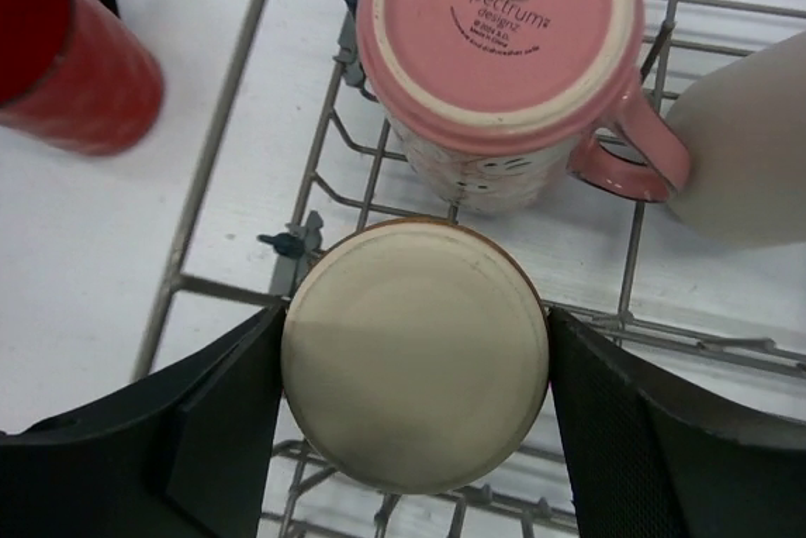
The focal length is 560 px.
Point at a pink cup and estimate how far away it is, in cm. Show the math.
Position in the image: (500, 4)
Edge pixels: (380, 99), (643, 24)
Size in pixels = √((643 - 380)² + (99 - 24)²) = 273 px
Actual size ≈ 7.9 cm
Distance = focal length · actual size / size in pixels = 560 · 7.9 / 273 = 16.2 cm
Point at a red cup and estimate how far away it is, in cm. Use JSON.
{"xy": [52, 68], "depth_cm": 25.8}
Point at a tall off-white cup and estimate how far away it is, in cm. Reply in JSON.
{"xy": [765, 124], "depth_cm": 17.2}
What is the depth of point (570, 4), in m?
0.16
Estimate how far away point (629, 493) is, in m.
0.09
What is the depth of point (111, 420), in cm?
7.5
